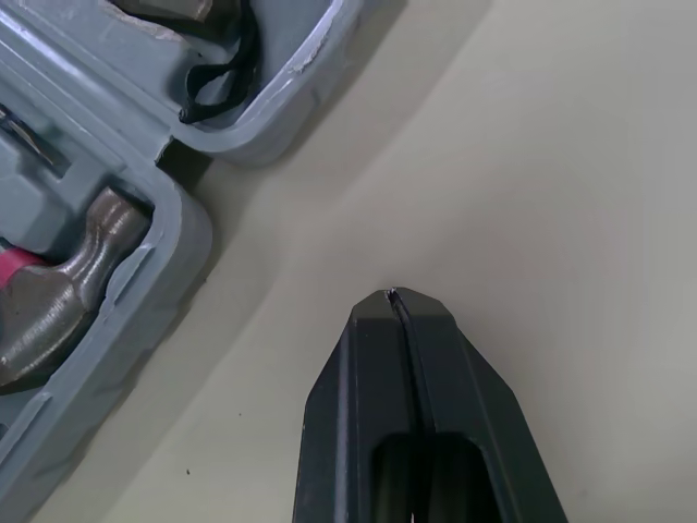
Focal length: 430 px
1. Depth of the spot at pixel 319,158 from the viewer? I need it in m.
0.110 m.
2. Does the spot at pixel 376,378 or the spot at pixel 472,78 sit farther from the camera?
The spot at pixel 472,78.
3. Could you tell me how far apart the spot at pixel 111,113 and the spot at pixel 319,158 really are? I need it in m.
0.052 m.
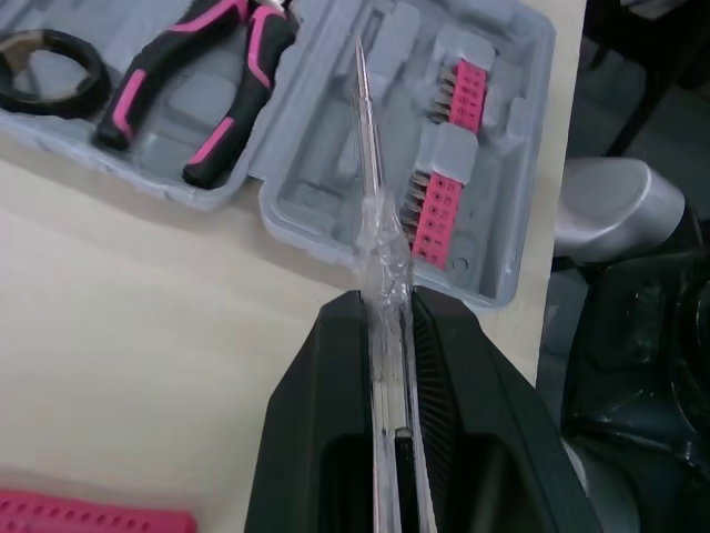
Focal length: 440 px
4. Depth of the spot at pixel 336,185 from the viewer? I need it in m.
0.198 m.
5. Does the spot at pixel 433,241 or the spot at pixel 590,363 sit farther from the camera?
The spot at pixel 590,363.
6. Could you tell me how far apart the spot at pixel 174,337 and the spot at pixel 433,241 really are? I need it in m.
0.115 m.
